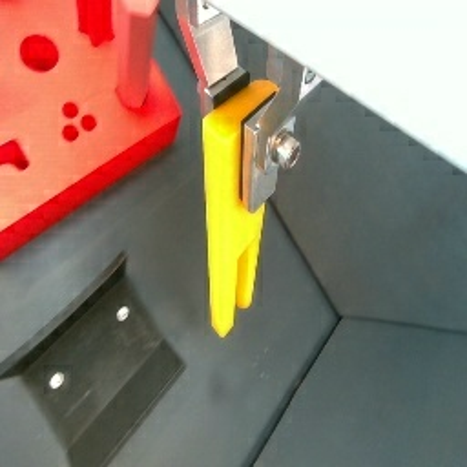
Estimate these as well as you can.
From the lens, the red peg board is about 296 mm away.
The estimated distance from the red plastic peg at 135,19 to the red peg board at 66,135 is 126 mm.
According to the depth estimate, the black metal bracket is 291 mm from the camera.
